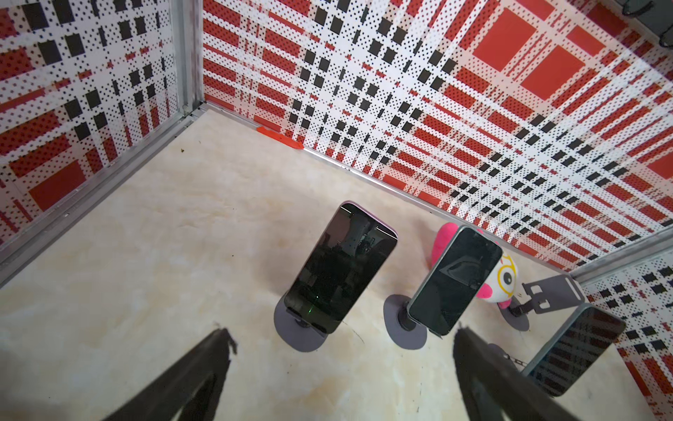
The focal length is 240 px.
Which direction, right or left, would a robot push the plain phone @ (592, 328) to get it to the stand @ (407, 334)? Left.
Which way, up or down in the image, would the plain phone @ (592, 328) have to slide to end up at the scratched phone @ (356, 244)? Up.
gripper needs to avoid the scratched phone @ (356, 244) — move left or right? Left.
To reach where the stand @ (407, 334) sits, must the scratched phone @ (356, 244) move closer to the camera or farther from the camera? Farther.
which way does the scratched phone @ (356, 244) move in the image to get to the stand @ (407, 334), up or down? Down.
